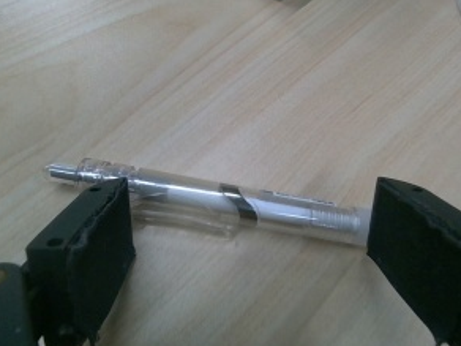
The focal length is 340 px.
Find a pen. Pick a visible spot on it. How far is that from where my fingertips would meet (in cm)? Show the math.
Where the fingertips would meet: pixel (245, 199), depth ≈ 11.4 cm
Pen: pixel (182, 201), depth ≈ 10.2 cm
Forward = object depth - fingertip depth = 10.2 - 11.4 = -1.2 cm
Right of the fingertips ≈ -2.0 cm
Down from the fingertips ≈ 0.0 cm
Straight-line distance = √(forward² + right² + down²) = √((-1.2)² + (-2.0)² + 0.0²) = 2.3 cm
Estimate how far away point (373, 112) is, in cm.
13.9
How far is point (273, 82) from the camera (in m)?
0.140
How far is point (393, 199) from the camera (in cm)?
8.3
